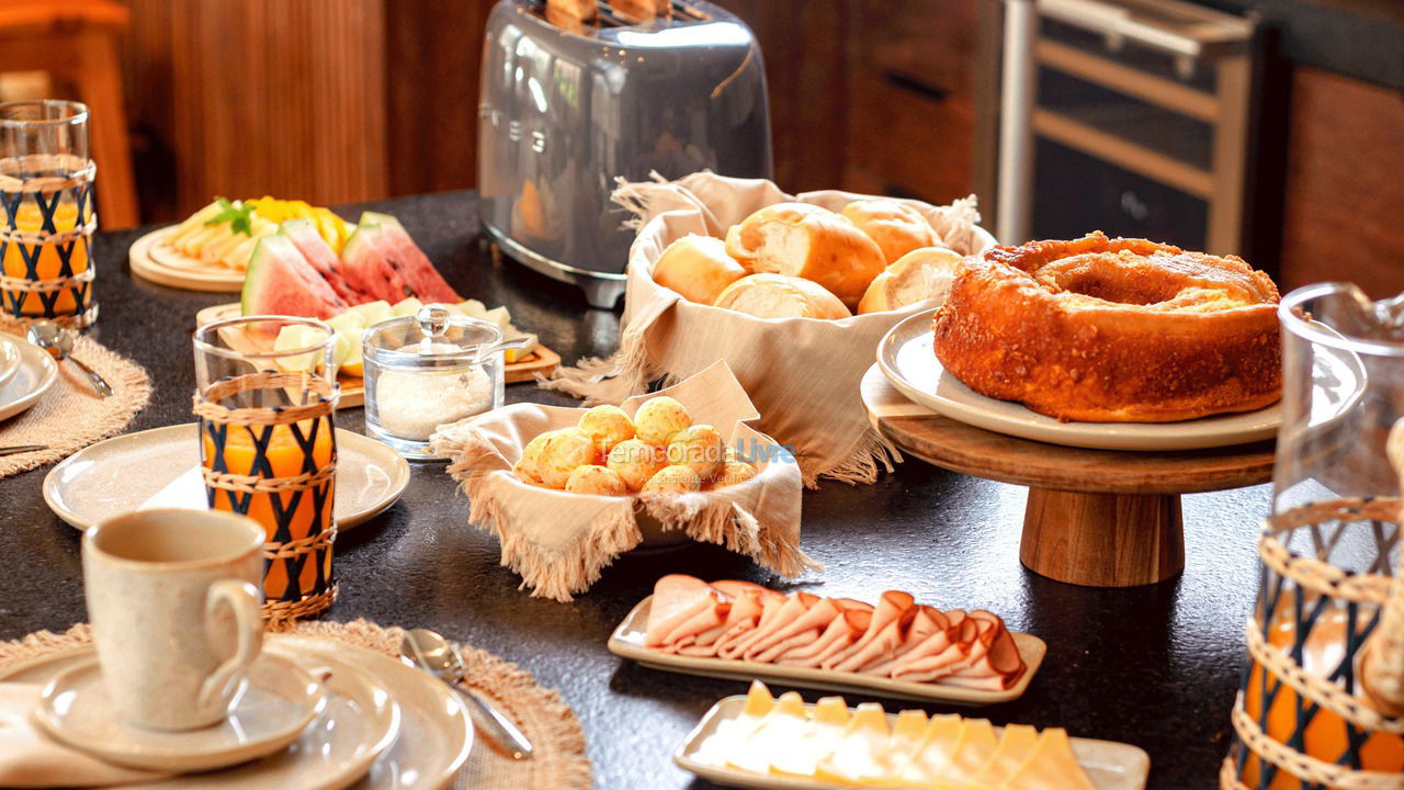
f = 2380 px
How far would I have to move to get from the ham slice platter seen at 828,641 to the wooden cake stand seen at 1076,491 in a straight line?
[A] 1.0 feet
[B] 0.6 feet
[B]
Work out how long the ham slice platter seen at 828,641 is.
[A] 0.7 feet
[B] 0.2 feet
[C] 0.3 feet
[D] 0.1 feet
[A]
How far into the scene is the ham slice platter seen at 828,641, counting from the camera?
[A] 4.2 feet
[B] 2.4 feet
[A]
